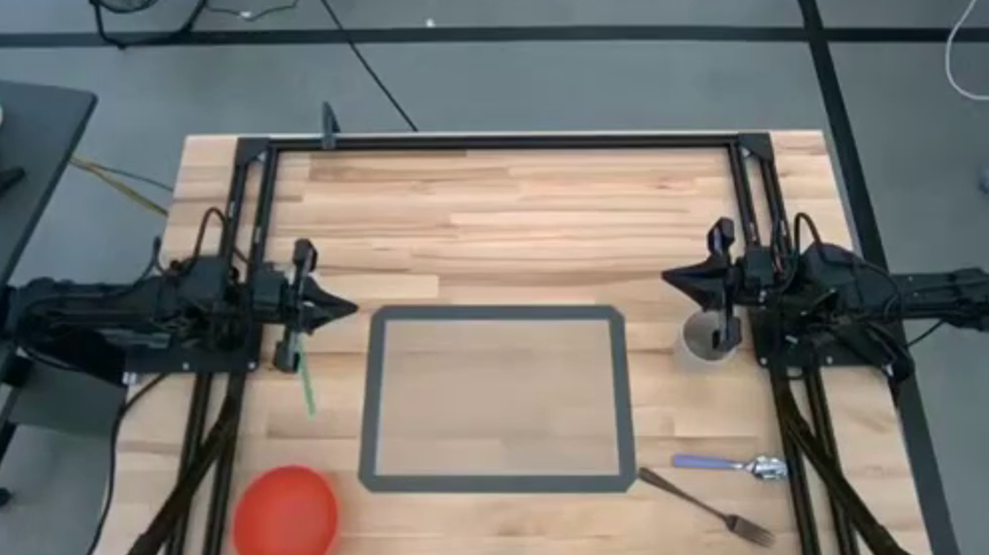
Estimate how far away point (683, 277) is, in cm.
85.7
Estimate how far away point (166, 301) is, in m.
0.854
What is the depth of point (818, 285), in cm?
78.8
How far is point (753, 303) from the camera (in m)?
0.852
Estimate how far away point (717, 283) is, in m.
0.839
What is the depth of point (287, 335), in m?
0.858
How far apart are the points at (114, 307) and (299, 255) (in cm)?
25.7
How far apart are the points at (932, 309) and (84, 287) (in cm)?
119.9
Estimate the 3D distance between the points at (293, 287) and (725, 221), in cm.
60.5
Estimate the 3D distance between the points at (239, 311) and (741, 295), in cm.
66.9
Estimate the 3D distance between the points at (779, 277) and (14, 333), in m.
1.061
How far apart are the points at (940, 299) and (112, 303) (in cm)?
112.7
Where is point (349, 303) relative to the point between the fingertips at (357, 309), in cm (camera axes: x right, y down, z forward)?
-1.0, -0.9, -0.5
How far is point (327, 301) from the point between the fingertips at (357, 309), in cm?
4.2
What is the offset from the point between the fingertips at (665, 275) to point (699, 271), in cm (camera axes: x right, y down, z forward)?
4.4, -0.6, -0.8
